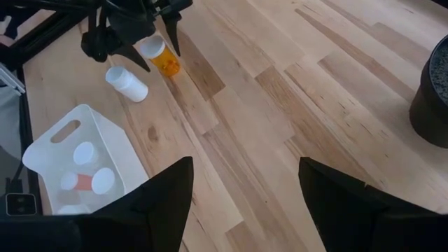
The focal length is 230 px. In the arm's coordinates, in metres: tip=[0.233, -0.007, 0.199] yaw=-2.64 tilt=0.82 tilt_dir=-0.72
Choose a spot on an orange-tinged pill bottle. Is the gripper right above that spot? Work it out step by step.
Orange-tinged pill bottle: at (167, 63)
Going straight down, the gripper lands at: (293, 201)
Offset right in the image ≈ -0.188 m
Offset up in the image ≈ 0.234 m
Image right, in the arm's axes = (cos(yaw), sin(yaw)) = (cos(-2.64), sin(-2.64)) = (-0.877, -0.481)
Image up, in the arm's axes = (-sin(yaw), cos(yaw)) = (0.481, -0.877)
Move = offset right × image right + offset up × image up = -0.188 × (-0.877, -0.481) + 0.234 × (0.481, -0.877) = (0.277, -0.115) m
Target = tip + move = (0.233, -0.007) + (0.277, -0.115) = (0.510, -0.122) m
Distance to move = √(0.277² + (-0.115)²) = 0.300 m
Lined up (within 0.02 m)? 0.300 ≥ 0.02, so no
